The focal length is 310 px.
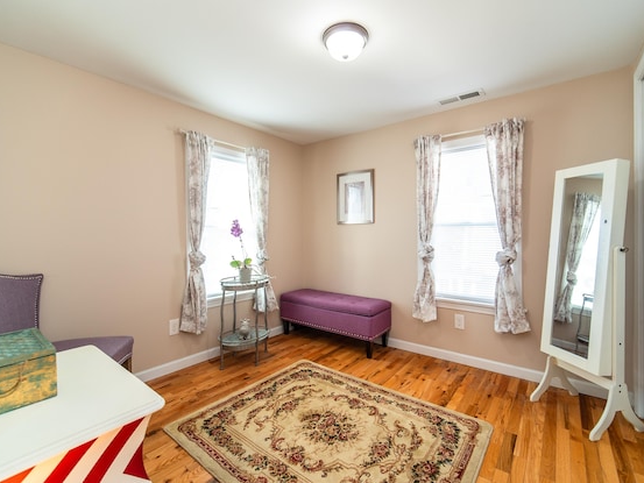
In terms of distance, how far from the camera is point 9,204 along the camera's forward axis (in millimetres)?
2062

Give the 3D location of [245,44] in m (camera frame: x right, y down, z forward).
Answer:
(-0.50, -1.29, 2.02)

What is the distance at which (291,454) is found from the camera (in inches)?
69.3

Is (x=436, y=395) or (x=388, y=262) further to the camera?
(x=388, y=262)

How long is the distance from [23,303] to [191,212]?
1310 mm

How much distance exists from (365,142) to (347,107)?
2.28 feet

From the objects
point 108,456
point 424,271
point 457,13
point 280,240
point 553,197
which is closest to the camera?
point 108,456

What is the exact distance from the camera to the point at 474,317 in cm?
287

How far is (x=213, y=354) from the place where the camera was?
10.4 feet

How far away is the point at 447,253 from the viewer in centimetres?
305

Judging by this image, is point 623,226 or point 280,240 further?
point 280,240

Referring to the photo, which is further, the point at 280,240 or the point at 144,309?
the point at 280,240

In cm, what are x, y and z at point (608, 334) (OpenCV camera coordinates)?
(182, 59, 190)

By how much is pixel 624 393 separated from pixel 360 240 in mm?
2497

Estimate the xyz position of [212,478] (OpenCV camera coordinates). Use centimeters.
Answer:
(-56, 123, 160)

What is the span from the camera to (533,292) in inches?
102

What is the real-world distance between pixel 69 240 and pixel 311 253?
2544mm

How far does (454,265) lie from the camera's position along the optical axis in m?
3.01

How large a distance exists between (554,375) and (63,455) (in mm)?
2880

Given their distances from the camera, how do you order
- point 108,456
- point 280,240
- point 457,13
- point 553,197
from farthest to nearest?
point 280,240 → point 553,197 → point 457,13 → point 108,456

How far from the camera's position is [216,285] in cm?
323

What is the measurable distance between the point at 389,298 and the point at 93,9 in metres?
3.27

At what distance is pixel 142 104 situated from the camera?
105 inches
